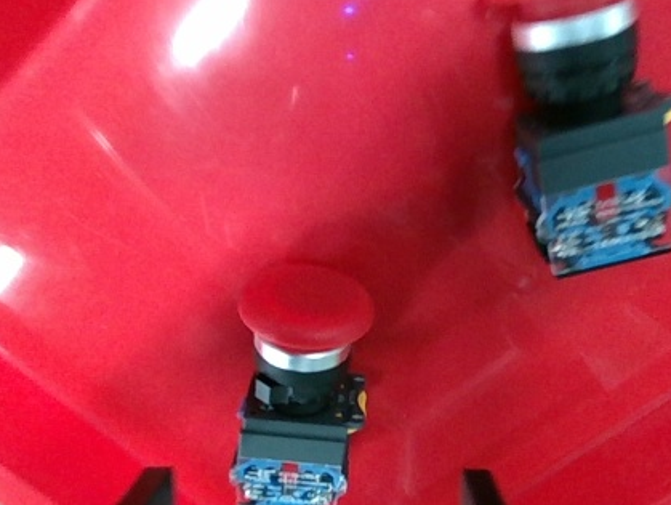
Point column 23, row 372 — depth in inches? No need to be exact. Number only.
8
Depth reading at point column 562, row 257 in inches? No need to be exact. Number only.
6
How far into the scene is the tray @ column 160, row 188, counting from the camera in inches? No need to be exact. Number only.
7
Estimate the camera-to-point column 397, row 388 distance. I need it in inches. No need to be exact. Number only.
8
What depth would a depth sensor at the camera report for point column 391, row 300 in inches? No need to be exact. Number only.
8
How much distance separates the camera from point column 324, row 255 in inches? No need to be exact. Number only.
7
